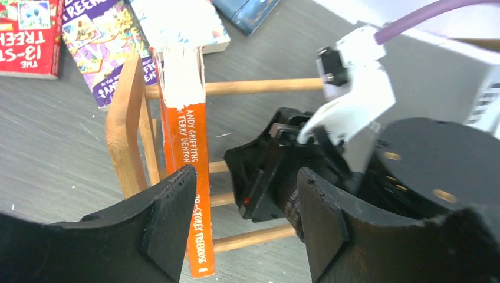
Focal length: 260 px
Is the gripper going to be short of the purple paperback located at (103,35) even after moving 100 millimeters in the direction it points? Return a boolean.
=> true
Question for the scene: gripper goes 30 millimeters ahead in its facing direction — is the orange book located at (181,75) still beyond it? Return a boolean.
=> true
Is the orange book located at (181,75) rightward of where the gripper currently is? Return a boolean.
=> false
Looking at the image, does the purple paperback located at (103,35) sit to the right of the end effector? Return a boolean.
=> false
